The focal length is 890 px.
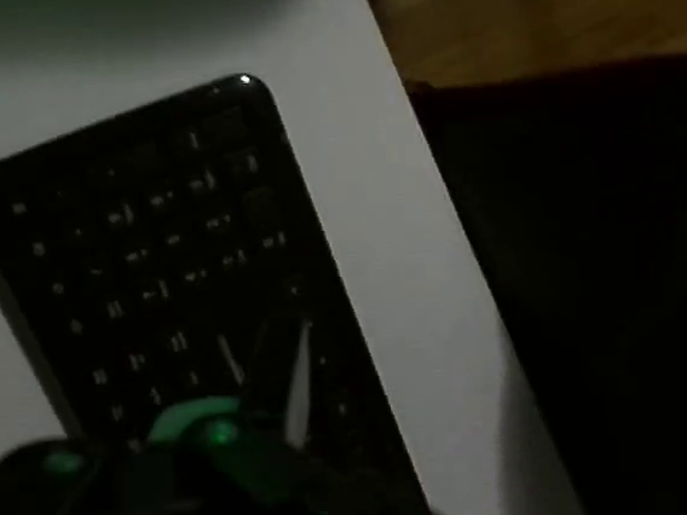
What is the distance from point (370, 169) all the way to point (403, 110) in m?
0.033

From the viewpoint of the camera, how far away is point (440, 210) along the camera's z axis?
445mm

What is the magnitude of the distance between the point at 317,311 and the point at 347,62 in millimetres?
120

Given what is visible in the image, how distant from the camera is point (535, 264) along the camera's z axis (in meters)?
0.434

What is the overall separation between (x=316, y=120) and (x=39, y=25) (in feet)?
0.418

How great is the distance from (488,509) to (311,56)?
0.867 ft

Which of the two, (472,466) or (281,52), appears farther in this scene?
(472,466)

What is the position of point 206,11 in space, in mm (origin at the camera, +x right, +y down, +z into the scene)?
(-61, -110, 397)

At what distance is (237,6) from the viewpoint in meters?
0.400

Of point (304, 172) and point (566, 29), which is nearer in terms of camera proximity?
point (304, 172)

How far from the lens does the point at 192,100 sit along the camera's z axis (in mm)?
398

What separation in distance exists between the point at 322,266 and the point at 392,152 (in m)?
0.065

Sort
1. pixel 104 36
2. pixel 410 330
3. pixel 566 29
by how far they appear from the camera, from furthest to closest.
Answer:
1. pixel 566 29
2. pixel 410 330
3. pixel 104 36

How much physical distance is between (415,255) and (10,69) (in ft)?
0.675

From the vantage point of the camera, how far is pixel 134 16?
392 mm

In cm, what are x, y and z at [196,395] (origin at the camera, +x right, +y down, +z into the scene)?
(-7.0, 6.6, 42.4)

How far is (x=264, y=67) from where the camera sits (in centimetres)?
40.9

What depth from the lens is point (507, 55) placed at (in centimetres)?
121.7

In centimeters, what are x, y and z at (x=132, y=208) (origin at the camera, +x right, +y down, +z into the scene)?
(-9.4, -2.2, 39.9)

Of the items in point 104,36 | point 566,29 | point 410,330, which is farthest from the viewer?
point 566,29

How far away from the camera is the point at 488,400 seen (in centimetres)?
47.6

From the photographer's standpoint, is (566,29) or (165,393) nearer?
(165,393)

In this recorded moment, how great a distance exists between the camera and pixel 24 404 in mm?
422
